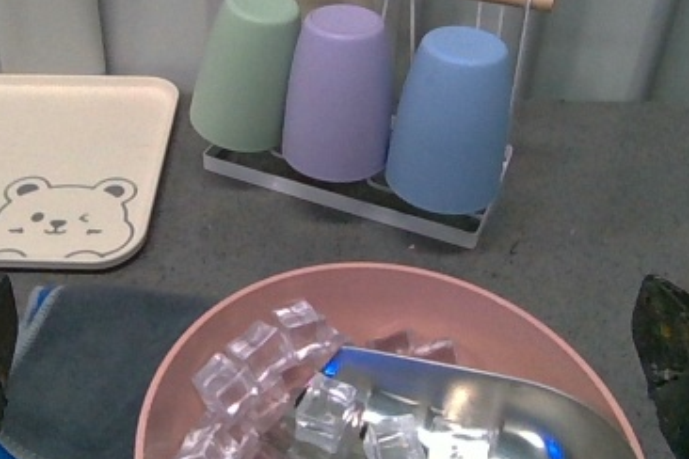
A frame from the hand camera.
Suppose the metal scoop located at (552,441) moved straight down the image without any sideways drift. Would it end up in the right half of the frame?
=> yes
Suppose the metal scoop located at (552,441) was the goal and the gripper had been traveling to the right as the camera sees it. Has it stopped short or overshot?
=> stopped short
